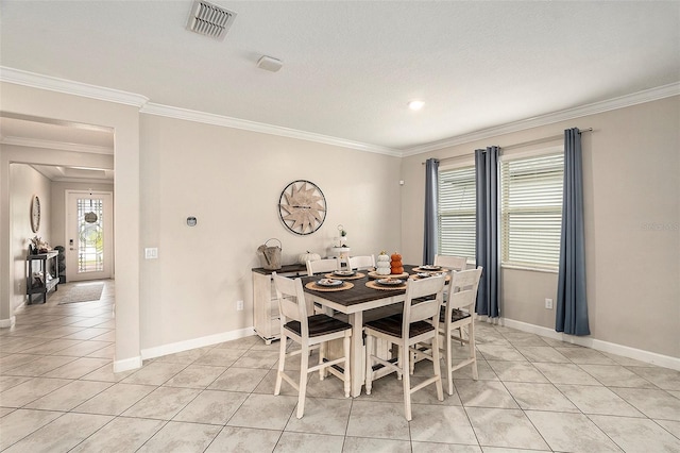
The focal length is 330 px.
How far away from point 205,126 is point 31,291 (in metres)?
4.76

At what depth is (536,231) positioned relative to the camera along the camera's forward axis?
13.5 ft

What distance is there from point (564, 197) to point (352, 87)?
2.66m

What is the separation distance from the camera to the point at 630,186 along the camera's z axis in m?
3.34

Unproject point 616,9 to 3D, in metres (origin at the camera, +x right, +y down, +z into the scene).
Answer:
(1.65, -1.29, 1.97)

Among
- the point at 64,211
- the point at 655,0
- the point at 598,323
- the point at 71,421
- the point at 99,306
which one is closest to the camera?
the point at 655,0

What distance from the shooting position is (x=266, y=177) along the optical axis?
4.25 metres

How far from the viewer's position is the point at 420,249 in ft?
17.7

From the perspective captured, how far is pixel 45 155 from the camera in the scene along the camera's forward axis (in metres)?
4.66

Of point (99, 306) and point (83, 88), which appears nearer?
point (83, 88)

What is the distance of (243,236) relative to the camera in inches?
161

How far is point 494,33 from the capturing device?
2217 millimetres

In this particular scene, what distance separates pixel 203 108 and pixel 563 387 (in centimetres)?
434

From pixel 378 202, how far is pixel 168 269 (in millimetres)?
3232

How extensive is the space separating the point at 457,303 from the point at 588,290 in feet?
6.53

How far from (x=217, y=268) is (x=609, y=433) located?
373cm

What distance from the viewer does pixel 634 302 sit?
3.33 metres

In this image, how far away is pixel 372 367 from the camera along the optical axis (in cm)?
283

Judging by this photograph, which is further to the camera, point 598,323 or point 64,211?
point 64,211

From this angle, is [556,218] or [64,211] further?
[64,211]

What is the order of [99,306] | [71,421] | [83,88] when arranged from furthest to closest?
[99,306]
[83,88]
[71,421]

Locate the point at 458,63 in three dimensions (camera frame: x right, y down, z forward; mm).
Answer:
(936, -1289, 2623)

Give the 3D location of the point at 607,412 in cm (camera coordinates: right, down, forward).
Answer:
(194, 135, 241)
